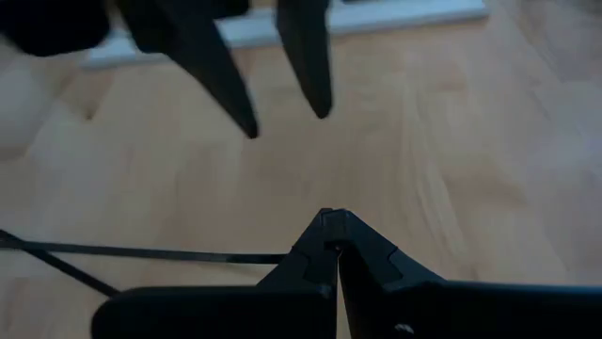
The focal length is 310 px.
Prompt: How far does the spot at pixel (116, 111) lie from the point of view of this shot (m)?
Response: ~0.258 m

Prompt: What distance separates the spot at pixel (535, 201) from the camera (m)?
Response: ~0.177 m

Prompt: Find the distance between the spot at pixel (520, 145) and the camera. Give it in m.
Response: ~0.200 m

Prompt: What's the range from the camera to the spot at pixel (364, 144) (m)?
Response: ~0.213 m

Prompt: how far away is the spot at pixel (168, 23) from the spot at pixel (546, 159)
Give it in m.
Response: ~0.224 m

